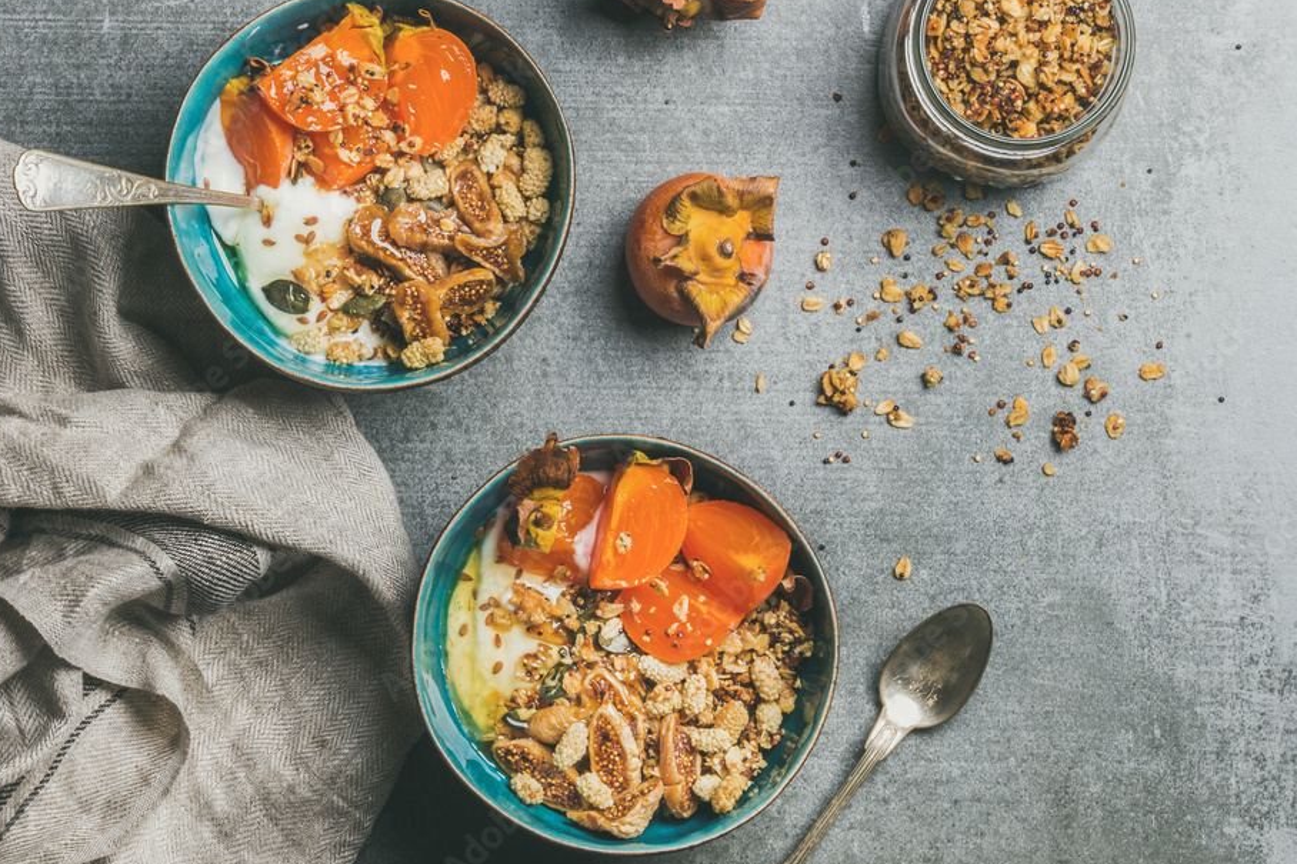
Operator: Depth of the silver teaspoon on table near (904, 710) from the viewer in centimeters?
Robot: 49.3 cm
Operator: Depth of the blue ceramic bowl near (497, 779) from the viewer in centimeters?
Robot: 45.6 cm
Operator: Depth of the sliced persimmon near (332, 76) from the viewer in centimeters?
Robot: 45.7 cm
